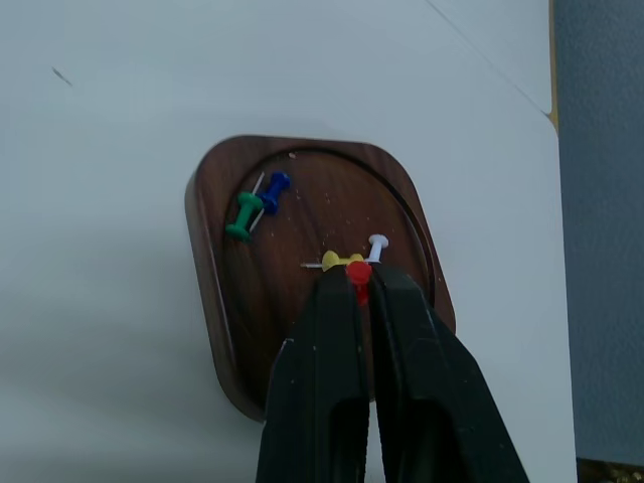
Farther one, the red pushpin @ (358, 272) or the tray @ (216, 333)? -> the tray
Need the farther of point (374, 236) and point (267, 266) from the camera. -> point (374, 236)
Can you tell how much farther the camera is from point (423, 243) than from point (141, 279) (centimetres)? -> 5.6 centimetres
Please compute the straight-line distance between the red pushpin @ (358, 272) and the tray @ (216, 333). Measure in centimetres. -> 4.8 centimetres
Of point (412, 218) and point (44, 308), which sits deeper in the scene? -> point (412, 218)
